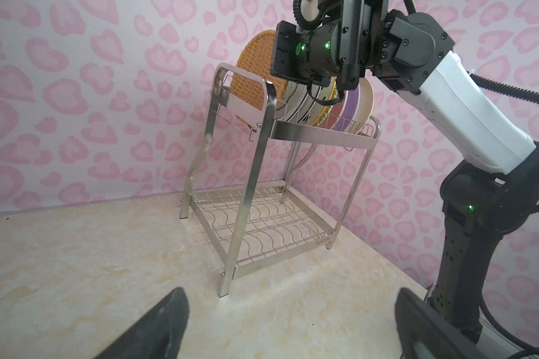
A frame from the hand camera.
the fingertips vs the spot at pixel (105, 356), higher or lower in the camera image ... Higher
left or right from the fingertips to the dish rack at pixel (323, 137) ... Right
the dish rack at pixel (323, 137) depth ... 437 mm
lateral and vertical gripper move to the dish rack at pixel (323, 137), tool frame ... Right by 67 mm, down by 43 mm
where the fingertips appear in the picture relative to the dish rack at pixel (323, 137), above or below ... Below
